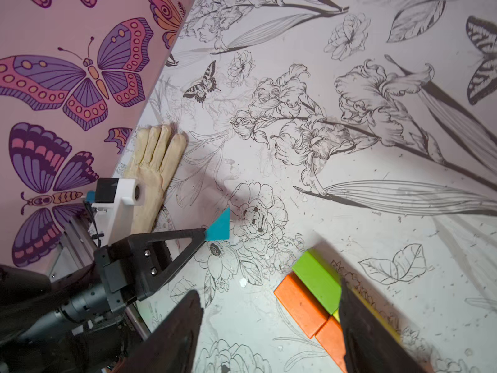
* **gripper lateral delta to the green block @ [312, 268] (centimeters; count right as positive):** 4.9
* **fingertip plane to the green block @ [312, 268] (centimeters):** 11.1
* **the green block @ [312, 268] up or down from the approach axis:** down
